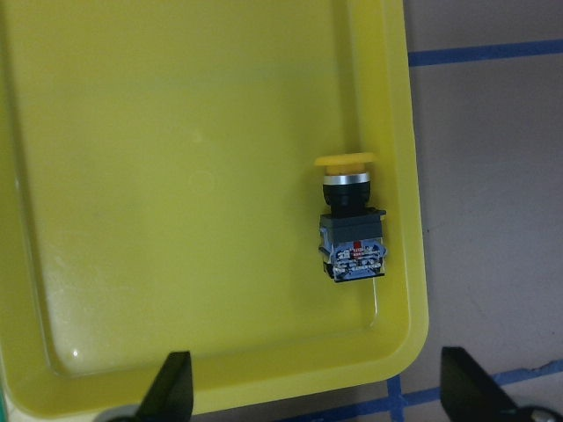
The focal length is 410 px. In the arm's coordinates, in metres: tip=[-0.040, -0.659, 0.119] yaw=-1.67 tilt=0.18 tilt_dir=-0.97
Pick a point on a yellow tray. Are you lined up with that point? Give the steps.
Yellow tray: pixel (167, 127)
Spot straight below the gripper: (278, 299)
Offset right in the image: about -0.069 m
Offset up in the image: about 0.113 m
Image right, in the arm's axes = (cos(yaw), sin(yaw)) = (cos(-1.67), sin(-1.67)) = (-0.099, -0.995)
Image up, in the arm's axes = (-sin(yaw), cos(yaw)) = (0.995, -0.099)
Move = offset right * image right + offset up * image up = -0.069 * (-0.099, -0.995) + 0.113 * (0.995, -0.099) = (0.119, 0.057) m
Target = tip + move = (-0.040, -0.659) + (0.119, 0.057) = (0.079, -0.602) m
Length of the move = sqrt(0.119^2 + 0.057^2) = 0.132 m
Lined up (within 0.02 m)? 0.132 >= 0.02, so no
